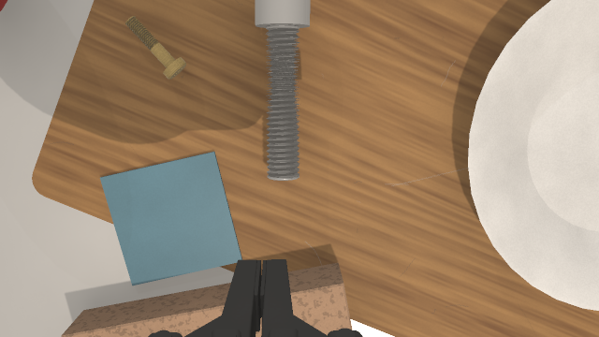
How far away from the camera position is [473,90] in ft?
0.833

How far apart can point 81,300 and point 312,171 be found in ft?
0.450

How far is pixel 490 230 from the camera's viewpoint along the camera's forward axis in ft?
0.801

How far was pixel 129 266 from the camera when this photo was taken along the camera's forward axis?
0.864ft

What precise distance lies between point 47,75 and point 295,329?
0.193 m

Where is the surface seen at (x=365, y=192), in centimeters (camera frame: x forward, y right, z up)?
(26.2, 3.3, -1.2)

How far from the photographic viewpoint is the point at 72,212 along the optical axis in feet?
0.854

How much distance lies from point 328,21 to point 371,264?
124mm

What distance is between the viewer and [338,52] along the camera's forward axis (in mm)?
249

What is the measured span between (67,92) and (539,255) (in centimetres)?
24.3

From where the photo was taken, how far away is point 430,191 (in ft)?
0.861

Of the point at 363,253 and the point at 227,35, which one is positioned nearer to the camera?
the point at 227,35

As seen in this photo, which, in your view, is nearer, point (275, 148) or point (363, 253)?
point (275, 148)

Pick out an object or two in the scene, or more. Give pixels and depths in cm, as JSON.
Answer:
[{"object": "bolt", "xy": [284, 108], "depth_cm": 23.4}, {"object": "tile", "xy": [172, 218], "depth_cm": 26.0}]

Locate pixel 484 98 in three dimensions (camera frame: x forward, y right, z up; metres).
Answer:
(0.233, 0.083, 0.031)

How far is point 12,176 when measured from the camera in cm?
25.6

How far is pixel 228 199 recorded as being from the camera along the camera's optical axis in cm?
26.1
